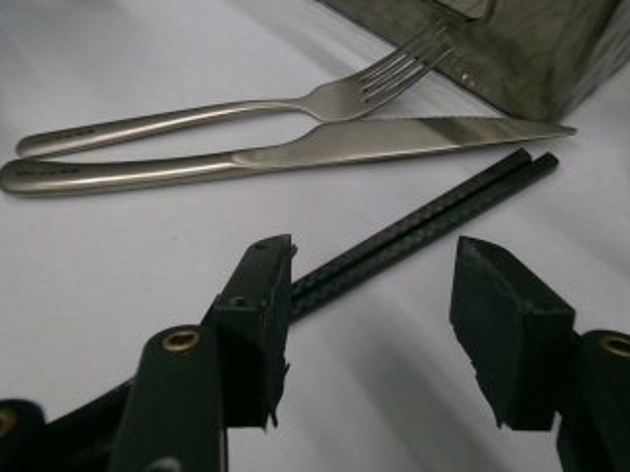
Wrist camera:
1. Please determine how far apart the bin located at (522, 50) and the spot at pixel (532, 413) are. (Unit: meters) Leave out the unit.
0.123
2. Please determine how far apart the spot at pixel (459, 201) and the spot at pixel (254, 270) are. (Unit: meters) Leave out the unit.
0.095
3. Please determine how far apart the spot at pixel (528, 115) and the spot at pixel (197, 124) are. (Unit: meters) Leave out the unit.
0.135
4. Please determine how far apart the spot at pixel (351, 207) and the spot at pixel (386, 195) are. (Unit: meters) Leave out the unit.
0.014
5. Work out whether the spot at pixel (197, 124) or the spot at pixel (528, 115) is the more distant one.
spot at pixel (197, 124)
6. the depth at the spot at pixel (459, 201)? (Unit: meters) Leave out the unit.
0.149
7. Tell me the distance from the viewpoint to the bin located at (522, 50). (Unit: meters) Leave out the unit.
0.141
